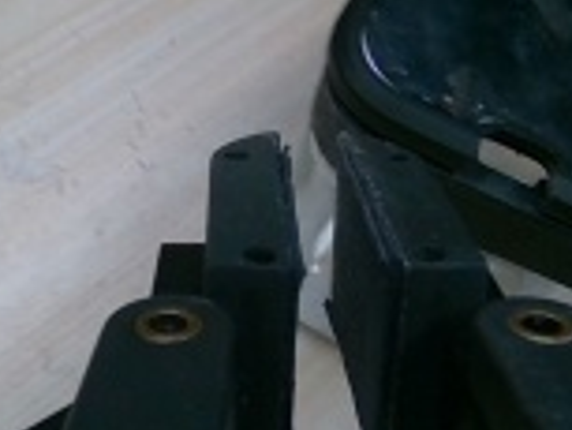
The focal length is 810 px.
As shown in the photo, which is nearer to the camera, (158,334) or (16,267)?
(158,334)

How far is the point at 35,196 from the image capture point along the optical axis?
21.3cm

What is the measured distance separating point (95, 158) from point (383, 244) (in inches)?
5.99

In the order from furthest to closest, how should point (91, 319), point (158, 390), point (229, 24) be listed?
point (229, 24) → point (91, 319) → point (158, 390)

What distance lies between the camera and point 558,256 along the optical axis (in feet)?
0.445

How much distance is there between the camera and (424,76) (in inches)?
5.40

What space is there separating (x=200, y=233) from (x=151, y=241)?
0.013 m

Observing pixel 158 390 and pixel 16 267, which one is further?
pixel 16 267

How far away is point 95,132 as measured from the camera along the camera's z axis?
226mm

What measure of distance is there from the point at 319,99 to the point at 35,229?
101 mm

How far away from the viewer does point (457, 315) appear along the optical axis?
0.263 feet

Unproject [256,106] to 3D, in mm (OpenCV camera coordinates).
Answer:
(-9, -32, 241)

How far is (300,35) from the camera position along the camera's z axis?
25.8cm

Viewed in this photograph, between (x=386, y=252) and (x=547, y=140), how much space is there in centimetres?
6.4

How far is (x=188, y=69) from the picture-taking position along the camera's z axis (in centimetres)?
24.4

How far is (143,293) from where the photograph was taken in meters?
0.205

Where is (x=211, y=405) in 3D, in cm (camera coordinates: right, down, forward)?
(-0.6, 1.5, 6.4)

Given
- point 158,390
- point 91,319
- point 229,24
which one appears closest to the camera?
point 158,390

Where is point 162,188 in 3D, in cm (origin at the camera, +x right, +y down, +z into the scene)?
(-3.4, -0.7, 22.1)

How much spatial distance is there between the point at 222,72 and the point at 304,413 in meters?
0.105

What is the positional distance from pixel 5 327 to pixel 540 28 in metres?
0.137

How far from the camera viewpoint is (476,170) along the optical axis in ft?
0.436
